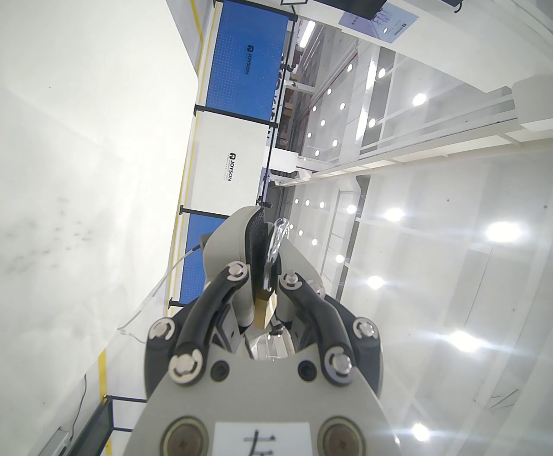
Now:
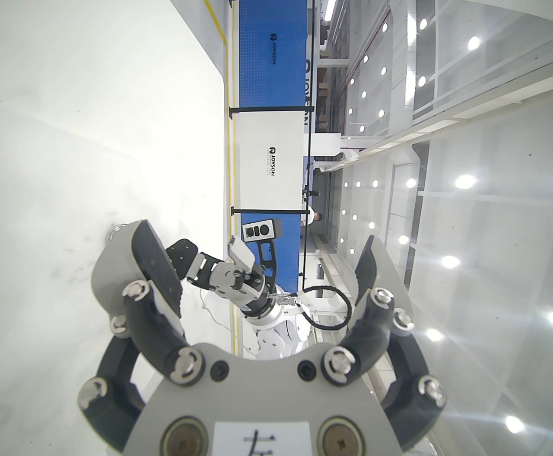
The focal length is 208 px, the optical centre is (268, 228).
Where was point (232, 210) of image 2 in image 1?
[181, 209]
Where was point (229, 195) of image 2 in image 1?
[181, 193]
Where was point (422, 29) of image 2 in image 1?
[380, 77]
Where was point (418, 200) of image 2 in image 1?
[355, 224]
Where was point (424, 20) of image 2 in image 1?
[383, 69]
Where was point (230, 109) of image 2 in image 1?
[195, 107]
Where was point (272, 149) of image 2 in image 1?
[232, 155]
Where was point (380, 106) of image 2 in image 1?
[335, 136]
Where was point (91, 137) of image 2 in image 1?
[59, 118]
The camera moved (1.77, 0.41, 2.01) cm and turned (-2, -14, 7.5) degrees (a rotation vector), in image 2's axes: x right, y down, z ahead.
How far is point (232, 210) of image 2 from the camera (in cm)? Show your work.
In image 1: (181, 209)
Lens distortion: small
Without the rotation = (181, 209) rotated by (2, 14, -7.5) degrees = (234, 211)
Parallax in x = 234 − 232 = 2 px, too small to triangulate
Depth by eye ≈ 330.9 cm
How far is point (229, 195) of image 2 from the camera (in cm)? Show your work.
In image 1: (181, 193)
Lens distortion: small
Without the rotation = (181, 193) rotated by (2, 14, -7.5) degrees = (232, 196)
Parallax in x = 232 − 229 = 3 px, too small to triangulate
Depth by eye ≈ 316.0 cm
